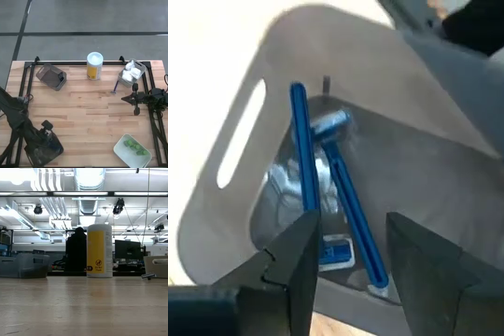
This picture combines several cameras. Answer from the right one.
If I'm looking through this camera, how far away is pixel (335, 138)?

21.2cm

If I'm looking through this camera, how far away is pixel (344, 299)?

19.7cm

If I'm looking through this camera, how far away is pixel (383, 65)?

17.2cm

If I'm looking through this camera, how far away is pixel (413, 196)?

21.3cm

